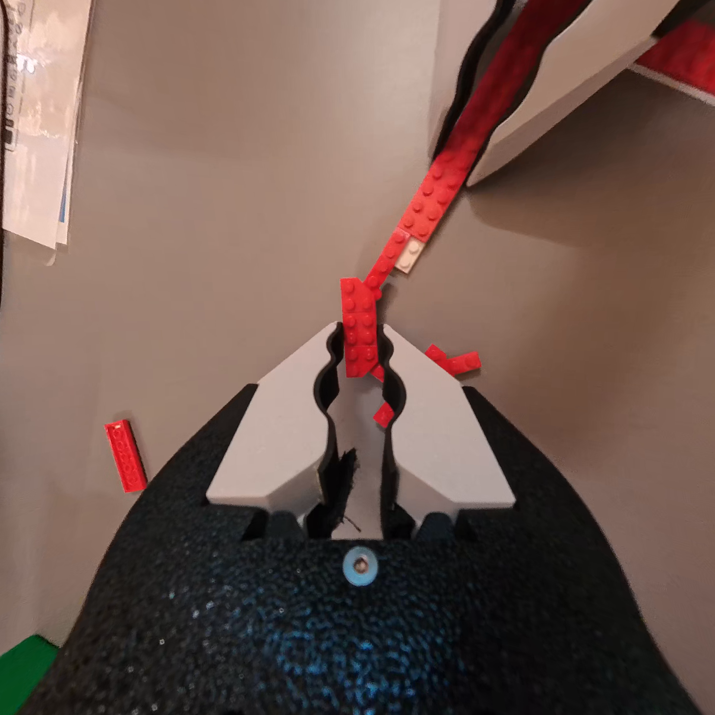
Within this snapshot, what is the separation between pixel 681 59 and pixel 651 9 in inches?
2.77

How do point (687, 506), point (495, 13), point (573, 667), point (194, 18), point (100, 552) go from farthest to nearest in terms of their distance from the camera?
point (100, 552), point (194, 18), point (687, 506), point (495, 13), point (573, 667)

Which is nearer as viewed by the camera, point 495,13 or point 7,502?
point 495,13

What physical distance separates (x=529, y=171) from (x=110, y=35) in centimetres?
24.9

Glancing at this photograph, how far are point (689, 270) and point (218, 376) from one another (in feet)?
0.773

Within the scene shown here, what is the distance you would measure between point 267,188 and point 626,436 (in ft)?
0.708

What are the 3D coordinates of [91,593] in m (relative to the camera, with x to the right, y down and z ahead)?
(-0.044, 0.039, 0.050)

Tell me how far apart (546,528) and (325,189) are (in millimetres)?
165

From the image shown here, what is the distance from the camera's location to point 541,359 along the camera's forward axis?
5.57 inches

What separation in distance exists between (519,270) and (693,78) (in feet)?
0.302

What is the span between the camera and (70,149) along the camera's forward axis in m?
0.190

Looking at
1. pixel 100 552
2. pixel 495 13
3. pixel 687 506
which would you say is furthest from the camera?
pixel 100 552

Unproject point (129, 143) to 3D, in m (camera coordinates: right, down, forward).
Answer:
(-0.137, -0.129, 0.180)

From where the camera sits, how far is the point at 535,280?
13.9 cm

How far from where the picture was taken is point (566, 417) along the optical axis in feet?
0.464

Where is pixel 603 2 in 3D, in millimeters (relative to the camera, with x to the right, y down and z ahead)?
(67, -97, 81)

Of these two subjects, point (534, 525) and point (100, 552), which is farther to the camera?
point (100, 552)

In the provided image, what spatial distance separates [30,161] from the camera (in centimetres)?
19.8

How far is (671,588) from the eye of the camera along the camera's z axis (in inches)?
5.43

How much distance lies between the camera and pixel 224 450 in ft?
0.242

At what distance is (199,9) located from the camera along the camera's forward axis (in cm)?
16.1

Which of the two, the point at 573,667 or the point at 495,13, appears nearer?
the point at 573,667

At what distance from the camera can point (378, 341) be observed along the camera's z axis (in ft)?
0.434
